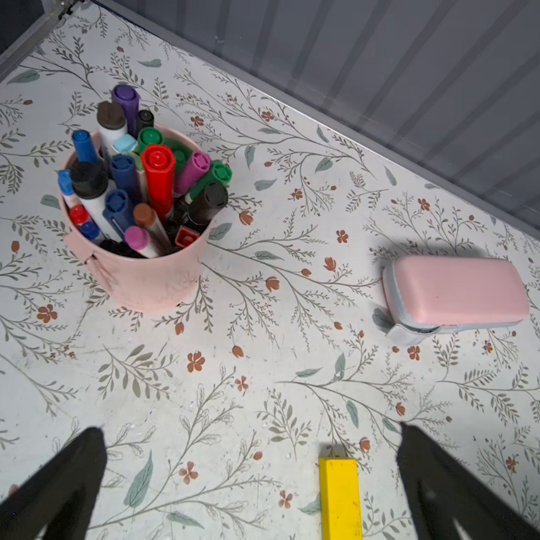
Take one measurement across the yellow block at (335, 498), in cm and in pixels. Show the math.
True size ~ 3.1 cm
Edge pixels: (321, 499), (359, 497)
Size in the image = sqrt((359 - 321)**2 + (499 - 497)**2) = 38 px
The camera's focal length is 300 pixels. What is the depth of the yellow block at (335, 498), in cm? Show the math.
Distance = focal length * true size / size in the image = 300 * 3.1 / 38 = 24.5 cm
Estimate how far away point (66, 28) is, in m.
0.35
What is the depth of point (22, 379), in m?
0.23
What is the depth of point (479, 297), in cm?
31.8
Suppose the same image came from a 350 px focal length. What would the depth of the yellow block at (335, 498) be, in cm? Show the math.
Distance = focal length * true size / size in the image = 350 * 3.1 / 38 = 28.6 cm
